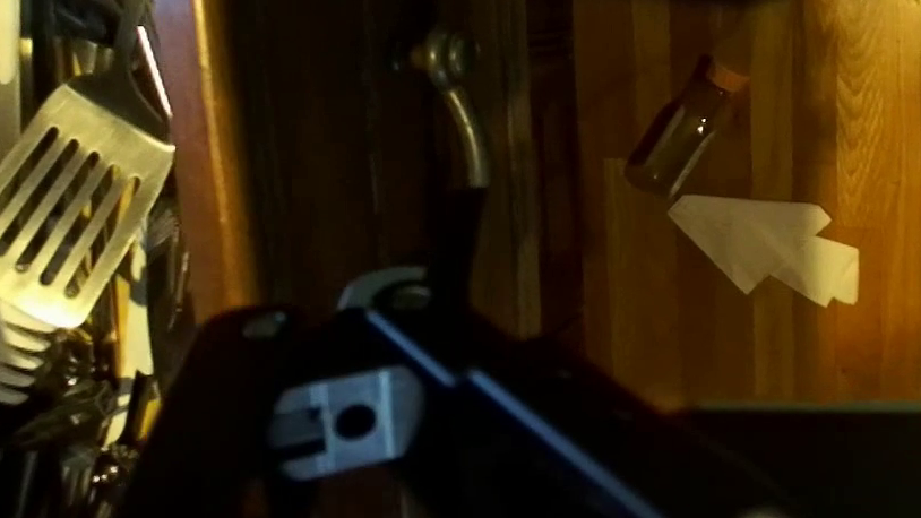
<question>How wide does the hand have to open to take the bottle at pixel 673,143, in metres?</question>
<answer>0.073</answer>
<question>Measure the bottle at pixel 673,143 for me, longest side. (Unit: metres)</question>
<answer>0.194</answer>
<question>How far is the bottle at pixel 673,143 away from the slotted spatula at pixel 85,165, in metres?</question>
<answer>0.780</answer>
